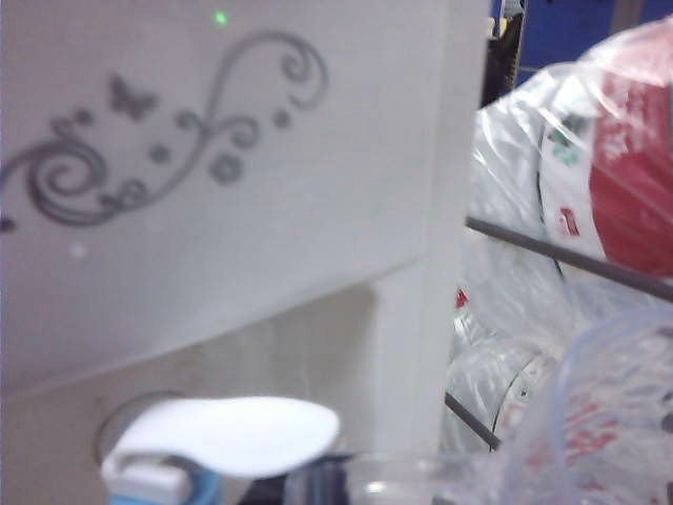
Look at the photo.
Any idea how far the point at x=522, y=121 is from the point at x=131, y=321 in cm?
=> The direct distance between the point at x=522, y=121 and the point at x=131, y=321 works out to 37.2 centimeters.
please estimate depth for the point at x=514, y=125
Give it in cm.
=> The distance from the camera to the point at x=514, y=125 is 39.9 centimeters.
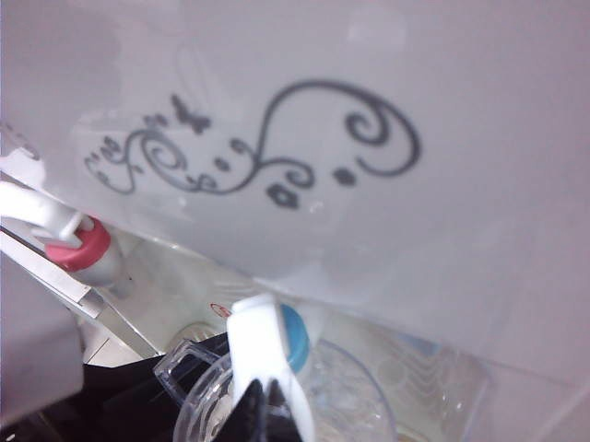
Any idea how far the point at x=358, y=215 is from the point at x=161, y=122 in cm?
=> The direct distance between the point at x=358, y=215 and the point at x=161, y=122 works out to 3.9 centimeters.
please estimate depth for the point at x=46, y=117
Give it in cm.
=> The distance from the camera to the point at x=46, y=117 is 9.7 centimeters.
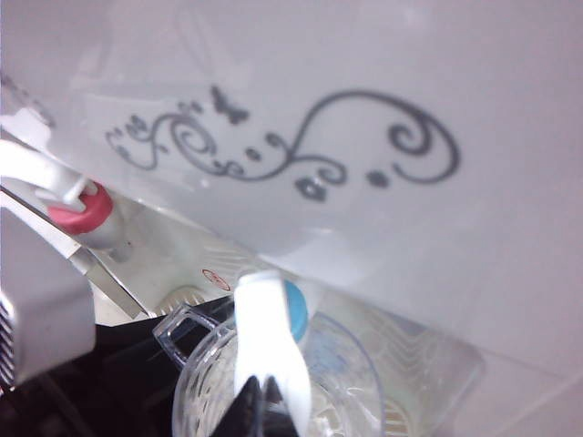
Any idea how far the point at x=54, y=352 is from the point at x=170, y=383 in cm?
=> The direct distance between the point at x=54, y=352 and the point at x=170, y=383 works out to 7.2 centimeters.
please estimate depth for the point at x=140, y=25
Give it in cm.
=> The distance from the camera to the point at x=140, y=25 is 6.7 centimeters.
